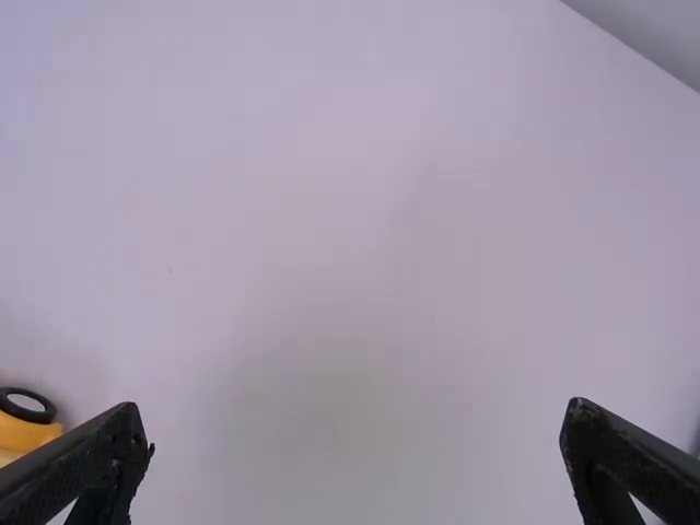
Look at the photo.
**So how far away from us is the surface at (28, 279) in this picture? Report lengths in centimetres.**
It's roughly 21.3 centimetres from the lens.

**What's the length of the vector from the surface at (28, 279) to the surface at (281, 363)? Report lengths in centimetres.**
~13.3 centimetres

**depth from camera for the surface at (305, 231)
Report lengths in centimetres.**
I'd estimate 24.2 centimetres.

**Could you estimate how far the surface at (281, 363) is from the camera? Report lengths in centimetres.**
I'd say 22.6 centimetres.

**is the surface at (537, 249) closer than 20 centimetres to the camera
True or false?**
false

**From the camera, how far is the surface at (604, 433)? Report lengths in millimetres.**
Close to 79 millimetres.

